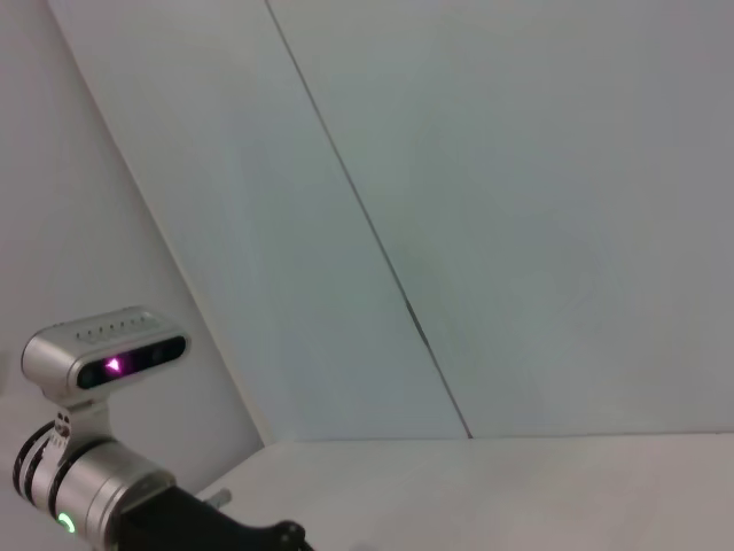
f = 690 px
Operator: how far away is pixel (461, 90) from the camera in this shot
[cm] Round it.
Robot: 53 centimeters
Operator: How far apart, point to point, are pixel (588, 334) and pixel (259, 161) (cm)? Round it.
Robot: 38 centimeters
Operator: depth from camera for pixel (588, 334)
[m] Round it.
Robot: 0.54 meters
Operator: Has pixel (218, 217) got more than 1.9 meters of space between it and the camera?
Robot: nope
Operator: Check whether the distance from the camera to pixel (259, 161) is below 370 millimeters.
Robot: nope
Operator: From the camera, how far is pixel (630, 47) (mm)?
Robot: 442 millimeters
